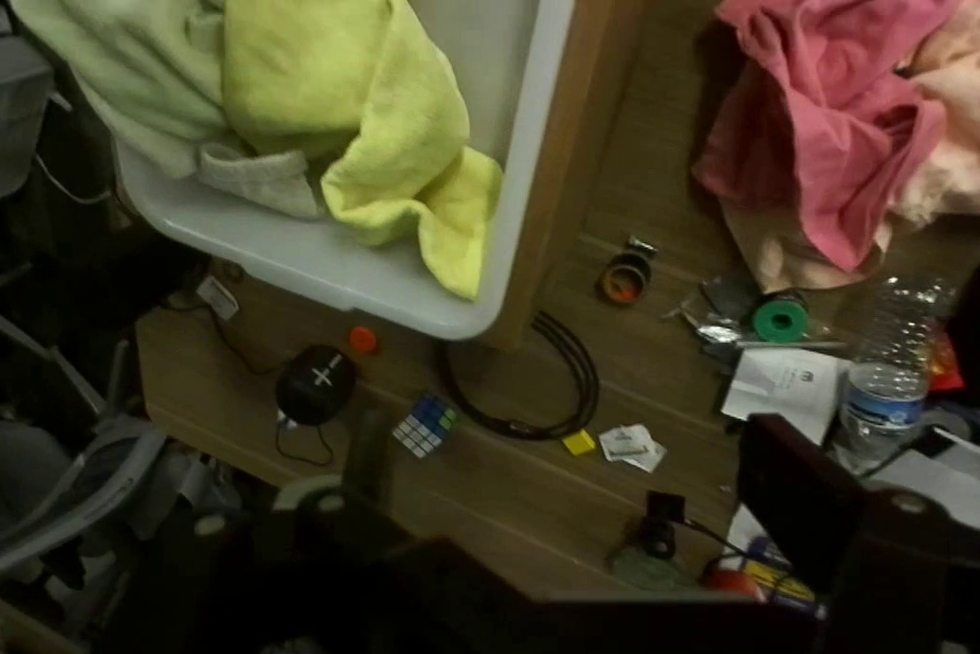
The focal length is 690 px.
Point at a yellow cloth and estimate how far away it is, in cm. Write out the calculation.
Position in the image: (337, 74)
Edges: (321, 183), (437, 48)
Size in the image = √((437 − 321)² + (183 − 48)²) = 178 px
Real size ≈ 9.9 cm
Depth = focal length × real size / size in the image = 690 × 9.9 / 178 = 38.4 cm
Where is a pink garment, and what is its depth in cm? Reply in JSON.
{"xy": [829, 129], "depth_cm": 50.4}
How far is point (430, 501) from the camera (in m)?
1.090
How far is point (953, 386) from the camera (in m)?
0.647
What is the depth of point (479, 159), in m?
0.444
